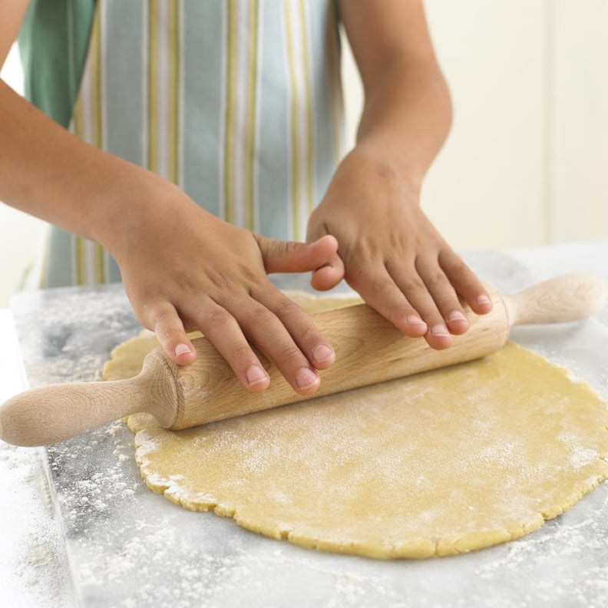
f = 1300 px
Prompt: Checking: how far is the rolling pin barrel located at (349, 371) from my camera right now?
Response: It's 84.9 centimetres away.

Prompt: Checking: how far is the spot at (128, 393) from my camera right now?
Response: It's 79.7 centimetres away.

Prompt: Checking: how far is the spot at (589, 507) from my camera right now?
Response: It's 73.9 centimetres away.

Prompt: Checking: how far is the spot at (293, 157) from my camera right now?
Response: It's 117.9 centimetres away.

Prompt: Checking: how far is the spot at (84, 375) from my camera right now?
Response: It's 91.5 centimetres away.

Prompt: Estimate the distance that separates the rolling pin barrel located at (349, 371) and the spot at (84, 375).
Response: Just about 19.6 centimetres.

